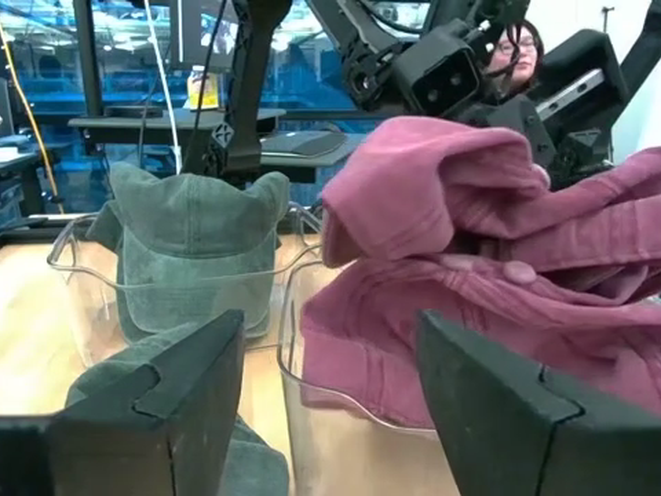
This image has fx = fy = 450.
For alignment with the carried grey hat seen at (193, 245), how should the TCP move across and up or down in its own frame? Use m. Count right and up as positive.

[-0.107, -0.085]

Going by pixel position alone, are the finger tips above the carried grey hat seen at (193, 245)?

no

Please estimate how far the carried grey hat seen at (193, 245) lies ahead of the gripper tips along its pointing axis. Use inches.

12.2

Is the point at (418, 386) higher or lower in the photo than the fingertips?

lower

